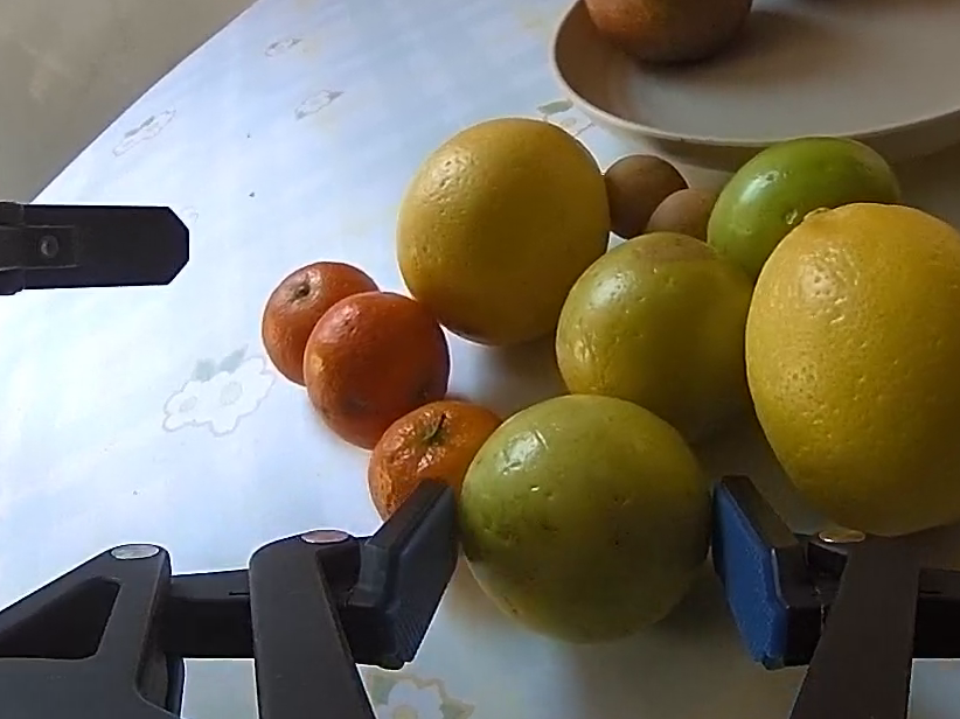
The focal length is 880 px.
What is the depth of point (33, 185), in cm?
98.3
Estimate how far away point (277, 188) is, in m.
0.36
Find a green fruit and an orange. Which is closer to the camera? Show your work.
Green fruit: pixel (582, 507), depth ≈ 12.7 cm
Orange: pixel (439, 438), depth ≈ 18.2 cm
Comparison: 12.7 < 18.2
Answer: green fruit
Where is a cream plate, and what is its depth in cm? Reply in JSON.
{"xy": [959, 6], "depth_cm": 29.5}
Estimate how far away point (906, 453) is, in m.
0.13
